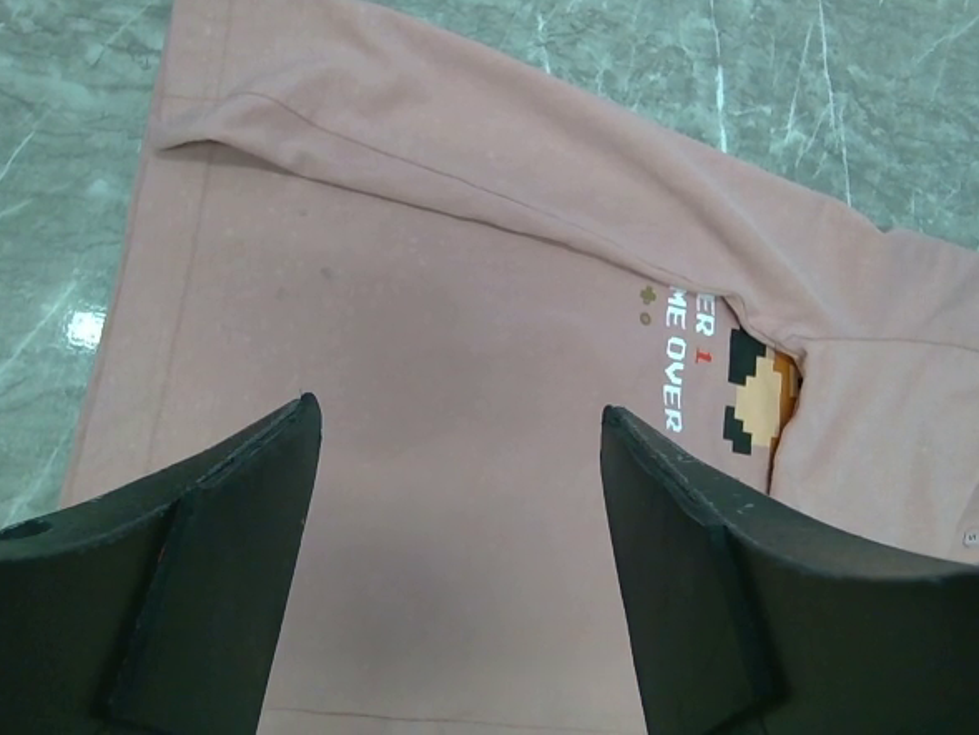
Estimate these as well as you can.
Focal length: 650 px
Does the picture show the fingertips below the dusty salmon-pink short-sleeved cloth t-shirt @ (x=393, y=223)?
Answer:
Yes.
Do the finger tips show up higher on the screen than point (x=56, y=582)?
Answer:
Yes.
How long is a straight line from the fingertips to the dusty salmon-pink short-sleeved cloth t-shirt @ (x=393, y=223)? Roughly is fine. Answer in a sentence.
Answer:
It's 21 cm.
